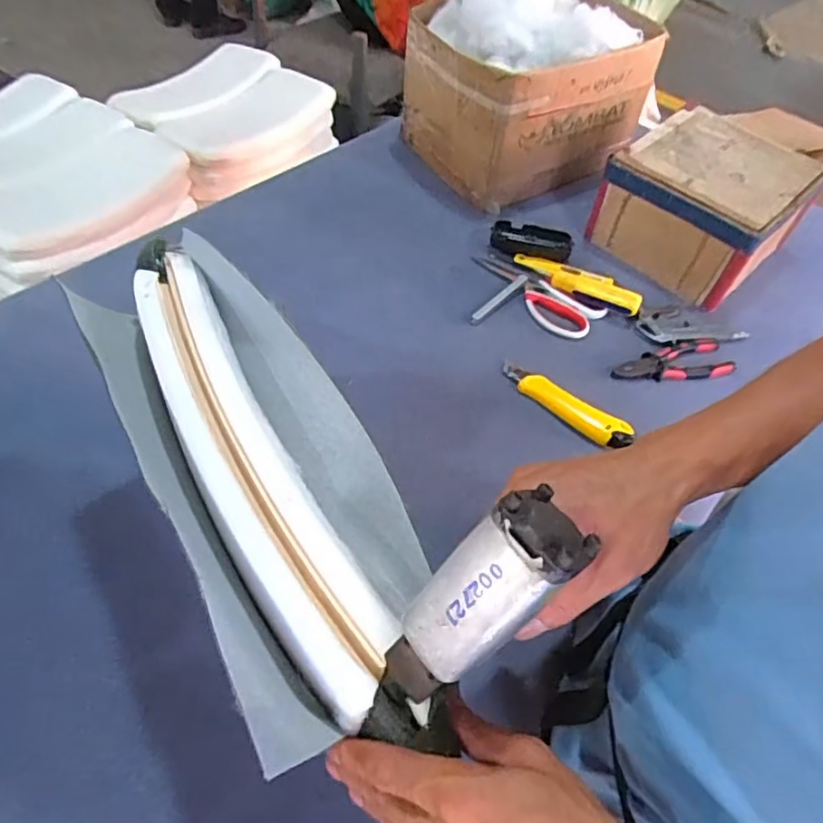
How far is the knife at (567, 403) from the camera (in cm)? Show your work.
Edge pixels: (502, 370), (632, 443)
Real span across the view ≈ 16.7 cm
Apparent span = √((632 − 502)² + (443 − 370)²) = 149 px
Focal length ≈ 600 px
Distance = focal length × real span ÷ apparent span = 600 × 16.7 ÷ 149 = 67.2 cm
